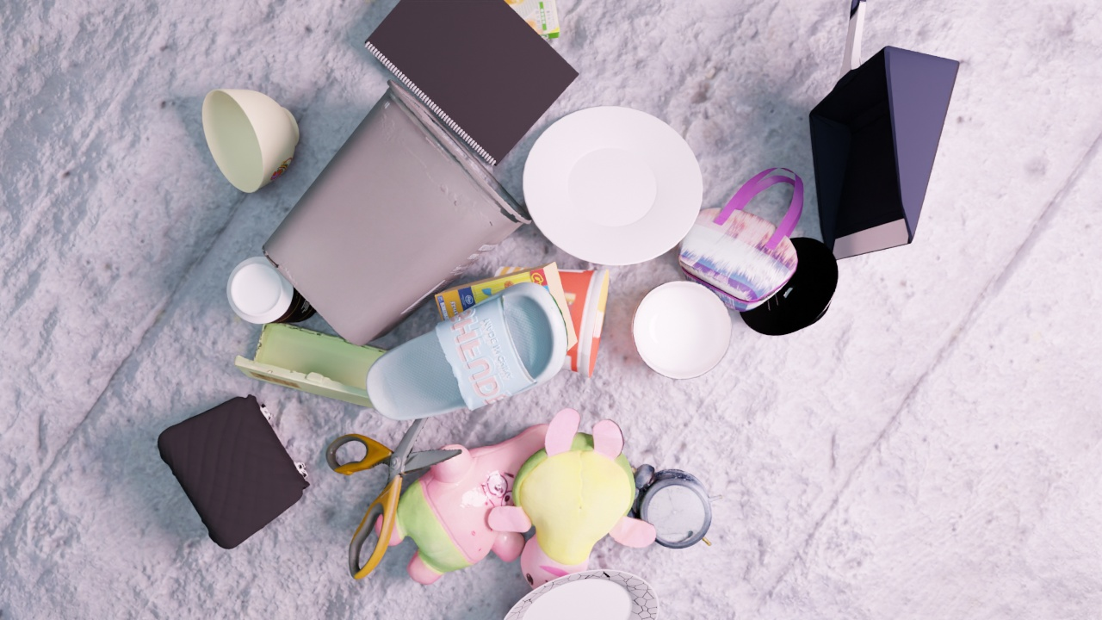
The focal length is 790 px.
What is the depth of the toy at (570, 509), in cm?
89.2
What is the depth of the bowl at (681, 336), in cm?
92.0
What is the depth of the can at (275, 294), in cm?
89.4
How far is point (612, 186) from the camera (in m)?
0.915
